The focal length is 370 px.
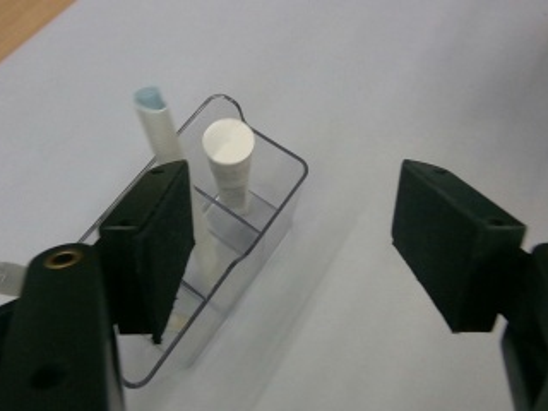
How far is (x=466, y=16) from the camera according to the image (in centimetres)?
34.8

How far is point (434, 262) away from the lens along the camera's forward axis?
0.290 feet

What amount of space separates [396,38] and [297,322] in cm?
26.4

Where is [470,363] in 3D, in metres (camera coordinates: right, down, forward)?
(0.128, 0.104, 0.243)

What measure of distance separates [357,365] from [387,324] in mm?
34

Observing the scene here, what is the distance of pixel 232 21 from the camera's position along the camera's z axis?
34.0cm

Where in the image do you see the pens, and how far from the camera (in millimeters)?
(156, 120), 152 millimeters

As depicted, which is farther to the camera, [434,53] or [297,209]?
[434,53]

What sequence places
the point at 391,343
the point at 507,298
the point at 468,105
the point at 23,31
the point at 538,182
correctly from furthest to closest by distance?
1. the point at 23,31
2. the point at 468,105
3. the point at 538,182
4. the point at 391,343
5. the point at 507,298

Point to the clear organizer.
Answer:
[274, 184]

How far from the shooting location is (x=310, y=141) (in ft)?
0.979

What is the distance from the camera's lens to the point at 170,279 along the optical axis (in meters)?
0.086

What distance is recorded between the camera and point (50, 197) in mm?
275

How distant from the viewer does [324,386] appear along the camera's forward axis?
23.6 cm

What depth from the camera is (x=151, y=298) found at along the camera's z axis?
75mm

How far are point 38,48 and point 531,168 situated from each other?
42.5 cm

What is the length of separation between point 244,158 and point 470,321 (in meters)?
0.133

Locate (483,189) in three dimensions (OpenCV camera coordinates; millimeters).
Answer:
(162, -13, 287)

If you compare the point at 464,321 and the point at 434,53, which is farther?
the point at 434,53
